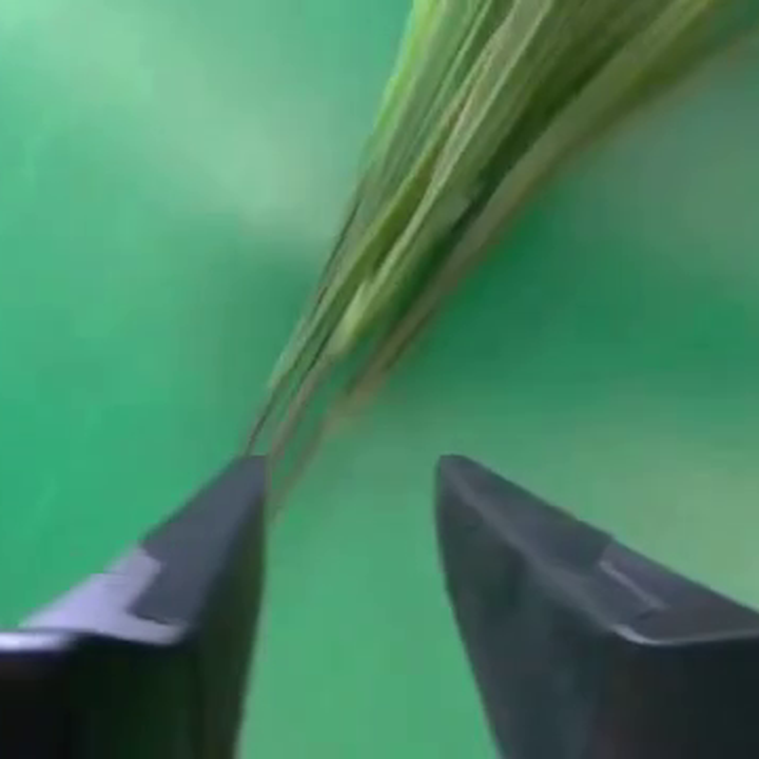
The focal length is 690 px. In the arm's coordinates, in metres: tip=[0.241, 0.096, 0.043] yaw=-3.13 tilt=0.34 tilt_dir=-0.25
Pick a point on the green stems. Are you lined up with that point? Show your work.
Green stems: pixel (475, 169)
Where the gripper would land: (426, 389)
Gap right in the picture ≈ 0.009 m
Gap up in the picture ≈ 0.050 m
Picture right, in the arm's axes = (cos(yaw), sin(yaw)) = (cos(-3.13), sin(-3.13)) = (-1.000, -0.012)
Picture up, in the arm's axes = (-sin(yaw), cos(yaw)) = (0.012, -1.000)
Move = gap right · picture right + gap up · picture up = 0.009 · (-1.000, -0.012) + 0.050 · (0.012, -1.000) = (-0.008, -0.050) m
Target = tip + move = (0.241, 0.096) + (-0.008, -0.050) = (0.233, 0.046) m
Length of the move = √((-0.008)² + (-0.050)²) = 0.051 m
Lined up (within 0.02 m)? 0.051 ≥ 0.02, so no
